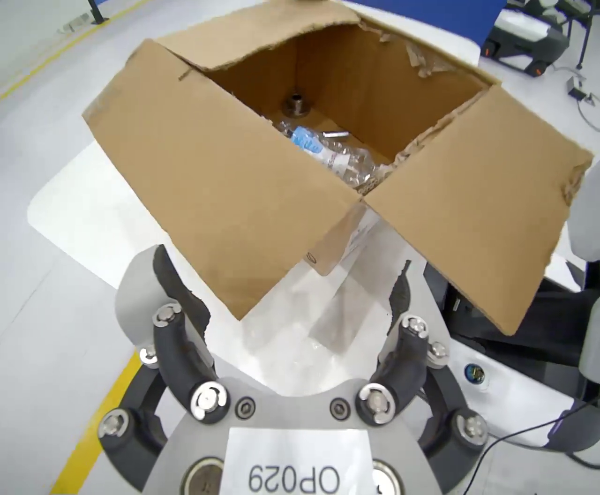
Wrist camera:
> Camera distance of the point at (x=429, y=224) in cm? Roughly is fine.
15 centimetres
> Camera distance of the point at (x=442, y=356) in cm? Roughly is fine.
8 centimetres
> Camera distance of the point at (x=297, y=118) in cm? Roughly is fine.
41 centimetres
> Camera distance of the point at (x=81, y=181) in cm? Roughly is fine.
35 centimetres
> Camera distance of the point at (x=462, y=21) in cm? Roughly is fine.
74 centimetres
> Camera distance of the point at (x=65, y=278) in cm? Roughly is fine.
96 centimetres
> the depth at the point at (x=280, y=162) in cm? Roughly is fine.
17 centimetres
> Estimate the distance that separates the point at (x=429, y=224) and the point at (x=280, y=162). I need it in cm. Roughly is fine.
11 centimetres
